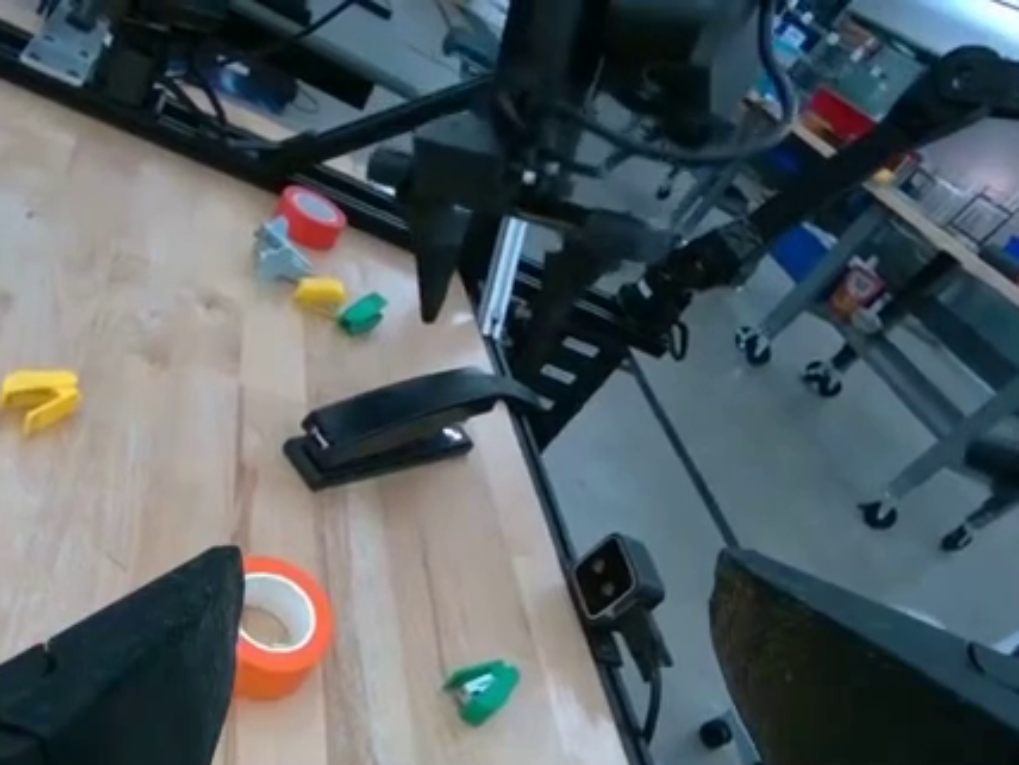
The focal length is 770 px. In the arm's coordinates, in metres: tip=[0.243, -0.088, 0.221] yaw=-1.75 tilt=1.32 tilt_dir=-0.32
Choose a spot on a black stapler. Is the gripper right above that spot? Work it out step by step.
Black stapler: at (389, 430)
Where the gripper would land: below the image
Gap right in the image ≈ 0.078 m
Gap up in the image ≈ 0.304 m
Image right, in the arm's axes = (cos(yaw), sin(yaw)) = (cos(-1.75), sin(-1.75)) = (-0.178, -0.984)
Image up, in the arm's axes = (-sin(yaw), cos(yaw)) = (0.984, -0.178)
Move = gap right · image right + gap up · image up = 0.078 · (-0.178, -0.984) + 0.304 · (0.984, -0.178) = (0.285, -0.131) m
Goal = tip + move = (0.243, -0.088) + (0.285, -0.131) = (0.528, -0.219) m
Distance to move = √(0.285² + (-0.131)²) = 0.314 m
Lined up (within 0.02 m)? 0.314 ≥ 0.02, so no
